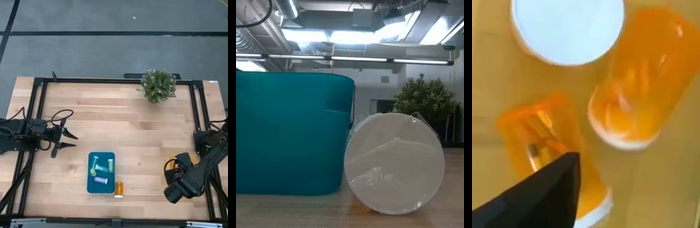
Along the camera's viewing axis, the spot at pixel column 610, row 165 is two hundred sixteen millimetres out.
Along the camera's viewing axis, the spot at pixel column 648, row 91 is one hundred seventy millimetres out.
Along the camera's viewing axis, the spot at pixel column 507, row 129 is one hundred ninety-four millimetres out.
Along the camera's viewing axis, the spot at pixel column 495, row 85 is one hundred ninety-three millimetres out.
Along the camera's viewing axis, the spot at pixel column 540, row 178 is eighty-five millimetres out.
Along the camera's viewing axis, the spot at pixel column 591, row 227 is two hundred nineteen millimetres out.
